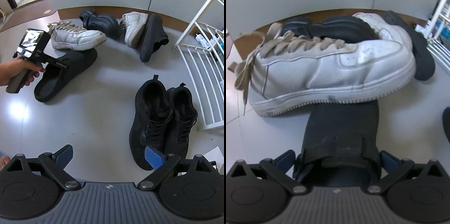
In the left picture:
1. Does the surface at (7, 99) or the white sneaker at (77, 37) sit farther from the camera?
The surface at (7, 99)
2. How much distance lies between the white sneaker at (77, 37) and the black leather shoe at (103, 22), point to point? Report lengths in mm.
About 172 mm
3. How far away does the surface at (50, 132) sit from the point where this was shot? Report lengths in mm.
About 425 mm
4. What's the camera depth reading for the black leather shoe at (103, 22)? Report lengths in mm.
About 457 mm
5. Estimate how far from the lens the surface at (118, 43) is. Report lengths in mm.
About 533 mm
